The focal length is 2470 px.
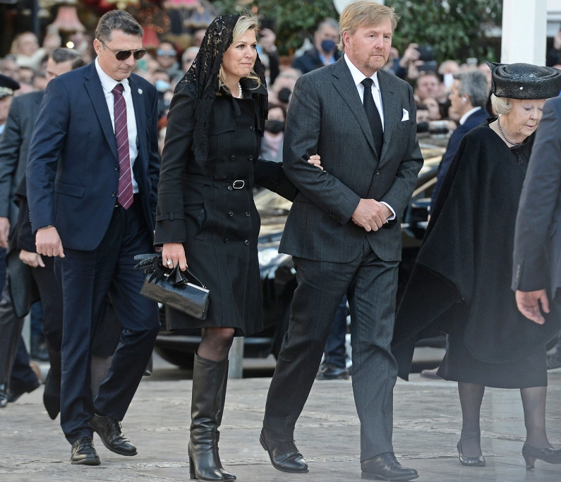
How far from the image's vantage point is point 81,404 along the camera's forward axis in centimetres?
1225

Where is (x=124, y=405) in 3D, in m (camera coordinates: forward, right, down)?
(12.44, -0.79, 0.83)

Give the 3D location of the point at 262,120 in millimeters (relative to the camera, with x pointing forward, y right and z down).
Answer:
(11632, -86, -568)

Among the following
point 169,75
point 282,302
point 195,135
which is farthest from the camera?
point 169,75

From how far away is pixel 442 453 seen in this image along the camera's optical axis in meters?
12.4

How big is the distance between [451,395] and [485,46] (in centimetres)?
2409

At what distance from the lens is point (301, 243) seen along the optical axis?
11.4m

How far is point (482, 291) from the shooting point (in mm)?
11816

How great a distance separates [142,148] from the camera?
1268 centimetres

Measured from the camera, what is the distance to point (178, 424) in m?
14.5

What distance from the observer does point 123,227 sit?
12459mm

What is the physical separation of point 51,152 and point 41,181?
18 cm

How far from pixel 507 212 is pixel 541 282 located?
213 cm

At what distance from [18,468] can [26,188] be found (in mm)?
1959

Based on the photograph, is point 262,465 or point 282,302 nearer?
point 262,465

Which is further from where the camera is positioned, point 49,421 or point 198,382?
point 49,421

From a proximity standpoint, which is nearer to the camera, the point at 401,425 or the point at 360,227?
the point at 360,227

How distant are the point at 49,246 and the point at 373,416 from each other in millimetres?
1944

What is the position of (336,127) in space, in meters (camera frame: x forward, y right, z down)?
(11.33, 0.26, -0.52)

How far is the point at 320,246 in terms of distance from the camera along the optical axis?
11.3 m

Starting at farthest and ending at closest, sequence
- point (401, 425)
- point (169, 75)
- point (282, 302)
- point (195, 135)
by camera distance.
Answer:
point (169, 75), point (282, 302), point (401, 425), point (195, 135)

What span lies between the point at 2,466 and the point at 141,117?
204 centimetres

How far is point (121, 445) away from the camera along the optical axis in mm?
12335
